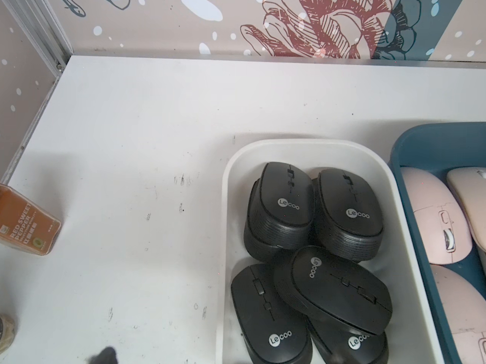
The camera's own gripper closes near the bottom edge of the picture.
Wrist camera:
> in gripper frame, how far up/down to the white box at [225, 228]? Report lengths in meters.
For the arm to point straight at the white box at [225, 228], its up/down shift in the gripper frame is 0.026 m down.
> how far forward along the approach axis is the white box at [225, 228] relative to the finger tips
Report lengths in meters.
For the fingertips to be even with the white box at [225, 228], the arm must advance 0.137 m.
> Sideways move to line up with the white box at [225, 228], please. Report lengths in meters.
Compared with the fingertips, the white box at [225, 228] sits off to the side by 0.004 m right.
